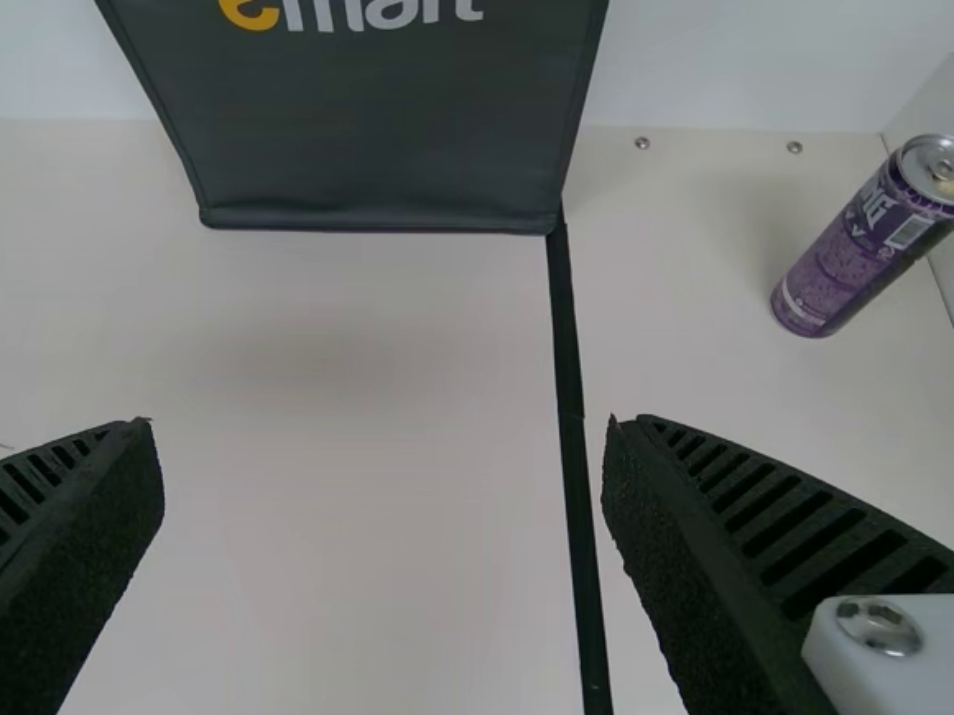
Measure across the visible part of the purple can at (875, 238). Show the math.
Actual span: about 5.5 cm
Opposite edges: (842, 209), (909, 268)
Span in the image = sqrt((909 - 842)^2 + (268 - 209)^2) = 89 px
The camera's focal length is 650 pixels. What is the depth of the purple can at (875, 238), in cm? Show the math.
Distance = focal length * actual span / span in the image = 650 * 5.5 / 89 = 40.2 cm
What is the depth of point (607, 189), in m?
0.560
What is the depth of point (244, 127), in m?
0.443
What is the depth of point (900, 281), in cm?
52.5
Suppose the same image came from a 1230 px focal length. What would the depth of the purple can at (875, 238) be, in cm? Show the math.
Distance = focal length * actual span / span in the image = 1230 * 5.5 / 89 = 76.0 cm
